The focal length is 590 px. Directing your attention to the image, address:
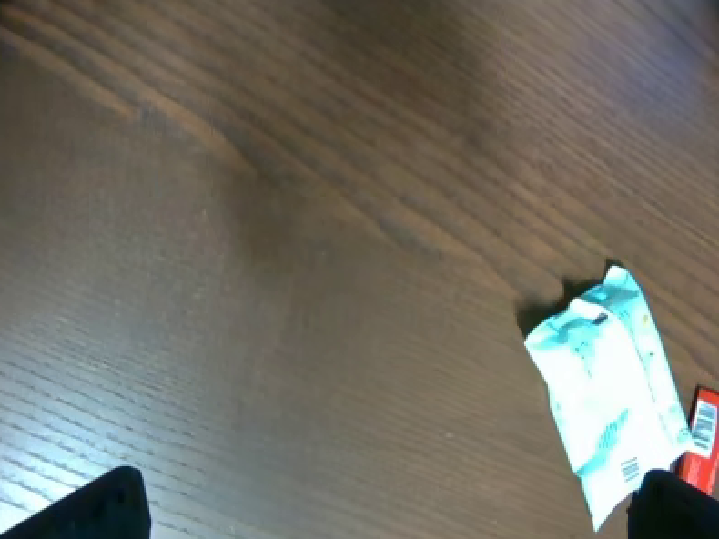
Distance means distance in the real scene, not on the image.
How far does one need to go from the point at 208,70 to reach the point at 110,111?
5.0 centimetres

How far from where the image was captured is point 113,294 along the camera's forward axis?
27.6 centimetres

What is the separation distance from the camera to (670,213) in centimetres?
36.4

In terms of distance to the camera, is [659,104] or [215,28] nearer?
[215,28]

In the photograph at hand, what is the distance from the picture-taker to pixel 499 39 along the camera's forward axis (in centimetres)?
33.3

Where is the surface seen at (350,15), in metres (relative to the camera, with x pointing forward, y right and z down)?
(0.310, -0.004, -0.131)

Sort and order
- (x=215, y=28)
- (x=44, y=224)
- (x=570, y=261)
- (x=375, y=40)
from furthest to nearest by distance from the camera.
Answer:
(x=570, y=261) → (x=375, y=40) → (x=215, y=28) → (x=44, y=224)

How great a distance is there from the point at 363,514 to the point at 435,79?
0.236 m

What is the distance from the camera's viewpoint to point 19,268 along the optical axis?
266mm

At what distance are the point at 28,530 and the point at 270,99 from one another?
25.4 cm

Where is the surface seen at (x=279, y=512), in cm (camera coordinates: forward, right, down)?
(29.5, -4.0, 12.3)

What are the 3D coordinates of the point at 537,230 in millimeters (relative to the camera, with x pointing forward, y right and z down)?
(337, 103, -22)

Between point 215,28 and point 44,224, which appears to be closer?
point 44,224

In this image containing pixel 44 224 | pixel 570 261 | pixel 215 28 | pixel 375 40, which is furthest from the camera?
pixel 570 261

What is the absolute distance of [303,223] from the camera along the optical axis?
0.987 feet

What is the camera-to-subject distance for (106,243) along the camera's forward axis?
0.276 m

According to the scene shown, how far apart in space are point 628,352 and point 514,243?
8.8 centimetres

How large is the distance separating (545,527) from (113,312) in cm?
26.5

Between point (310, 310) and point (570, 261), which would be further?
point (570, 261)

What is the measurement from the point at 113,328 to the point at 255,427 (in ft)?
0.268

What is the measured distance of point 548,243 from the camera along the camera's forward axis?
1.112 ft

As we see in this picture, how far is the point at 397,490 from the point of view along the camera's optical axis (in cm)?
31.1

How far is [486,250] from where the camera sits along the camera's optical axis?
328mm
